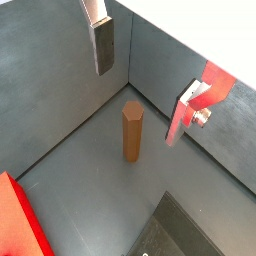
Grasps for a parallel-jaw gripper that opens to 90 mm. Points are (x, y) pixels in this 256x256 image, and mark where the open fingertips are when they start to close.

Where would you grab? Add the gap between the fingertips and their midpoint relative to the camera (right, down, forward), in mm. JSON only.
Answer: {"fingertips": [[116, 125], [148, 127]], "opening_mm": 54, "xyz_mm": [12, -3, 264]}

